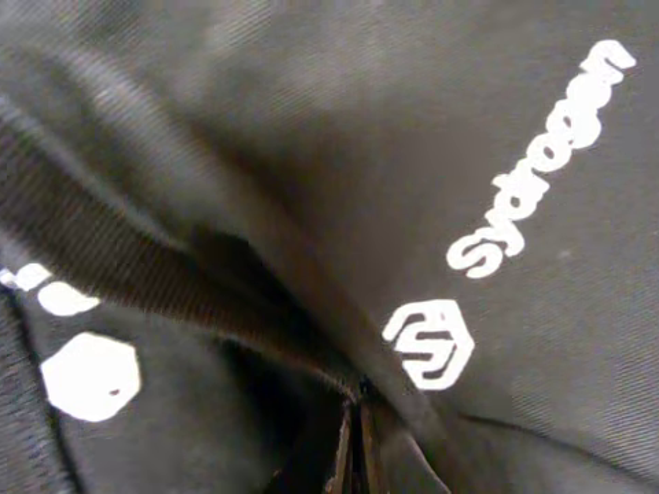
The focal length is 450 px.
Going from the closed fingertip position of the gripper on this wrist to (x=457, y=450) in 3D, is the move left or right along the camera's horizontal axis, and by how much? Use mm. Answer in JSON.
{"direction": "right", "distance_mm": 26}

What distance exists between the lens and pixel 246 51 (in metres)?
0.098

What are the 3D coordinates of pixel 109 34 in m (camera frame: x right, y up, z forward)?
(-0.046, 0.044, 0.094)

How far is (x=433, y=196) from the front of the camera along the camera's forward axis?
10.4cm

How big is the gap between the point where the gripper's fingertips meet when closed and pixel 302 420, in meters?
0.016

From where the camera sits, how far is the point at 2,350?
0.090 metres

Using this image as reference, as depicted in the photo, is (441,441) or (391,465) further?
(441,441)

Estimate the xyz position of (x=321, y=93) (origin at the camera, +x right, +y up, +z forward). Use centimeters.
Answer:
(-0.2, 3.5, 10.1)

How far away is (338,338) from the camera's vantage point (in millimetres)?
100

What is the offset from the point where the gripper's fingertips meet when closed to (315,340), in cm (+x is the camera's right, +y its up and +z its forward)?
(-0.8, 1.3, 0.5)

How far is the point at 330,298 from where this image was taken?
0.332 feet

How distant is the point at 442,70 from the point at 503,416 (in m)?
0.085

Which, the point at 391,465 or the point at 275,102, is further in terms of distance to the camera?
the point at 275,102

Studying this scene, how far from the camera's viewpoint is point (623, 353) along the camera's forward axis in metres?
0.107

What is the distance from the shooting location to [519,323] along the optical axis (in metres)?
0.107

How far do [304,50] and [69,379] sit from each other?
8.7 cm

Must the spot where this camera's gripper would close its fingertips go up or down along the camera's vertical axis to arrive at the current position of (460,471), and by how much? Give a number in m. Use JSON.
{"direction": "down", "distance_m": 0.020}

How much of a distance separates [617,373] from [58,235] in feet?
0.428

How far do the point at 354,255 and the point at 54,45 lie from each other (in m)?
0.075

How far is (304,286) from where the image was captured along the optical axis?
0.100 m

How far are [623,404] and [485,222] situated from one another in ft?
0.191

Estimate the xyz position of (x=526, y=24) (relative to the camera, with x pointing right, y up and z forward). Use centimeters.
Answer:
(4.6, 5.2, 10.1)

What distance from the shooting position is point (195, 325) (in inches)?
3.73
